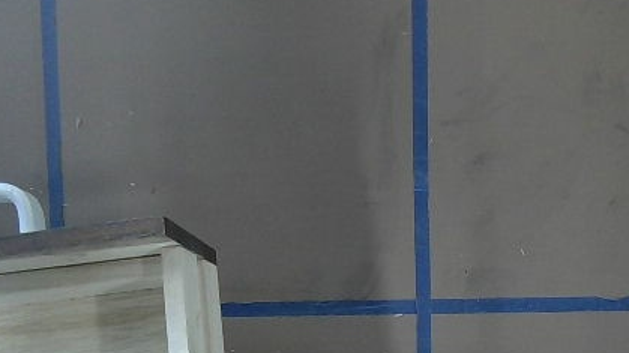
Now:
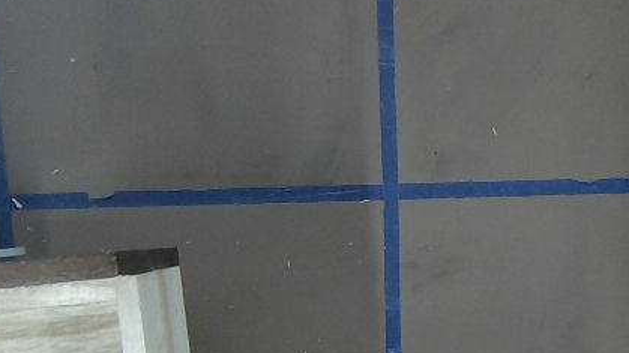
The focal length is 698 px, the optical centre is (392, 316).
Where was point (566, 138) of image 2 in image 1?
[592, 259]
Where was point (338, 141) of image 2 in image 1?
[375, 260]
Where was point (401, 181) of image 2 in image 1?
[434, 296]
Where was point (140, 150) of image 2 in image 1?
hidden
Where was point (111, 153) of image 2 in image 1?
hidden
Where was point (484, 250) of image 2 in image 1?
out of view
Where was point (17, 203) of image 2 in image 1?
hidden
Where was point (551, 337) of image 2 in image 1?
out of view
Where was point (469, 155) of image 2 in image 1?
[498, 273]
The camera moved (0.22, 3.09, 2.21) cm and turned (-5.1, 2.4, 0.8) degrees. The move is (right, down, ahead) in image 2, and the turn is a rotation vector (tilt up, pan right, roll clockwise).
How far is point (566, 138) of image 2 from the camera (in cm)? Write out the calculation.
Same point in image 1: (592, 259)
Lens distortion: small
Corrected for the turn = (592, 259) rotated by (5.1, -2.4, -0.8) degrees = (562, 194)
Disparity in y = 194 − 138 = 56 px
Pixels from centre = 194 − 316 = -122 px
Depth = (focal length × move down − pixels from centre × move ahead) ÷ disparity = (698 × 3.09 − (-122) × 2.21) ÷ 56 = (2156.82 − (-269.62)) ÷ 56 = 2426.44 ÷ 56 = 43.3 cm
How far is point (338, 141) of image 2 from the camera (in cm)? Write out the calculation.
Same point in image 1: (375, 260)
Lens distortion: small
Corrected for the turn = (375, 260) rotated by (5.1, -2.4, -0.8) degrees = (344, 197)
Disparity in y = 197 − 141 = 56 px
Pixels from centre = 197 − 316 = -119 px
Depth = (focal length × move down − pixels from centre × move ahead) ÷ disparity = (698 × 3.09 − (-119) × 2.21) ÷ 56 = (2156.82 − (-262.99)) ÷ 56 = 2419.81 ÷ 56 = 43.2 cm
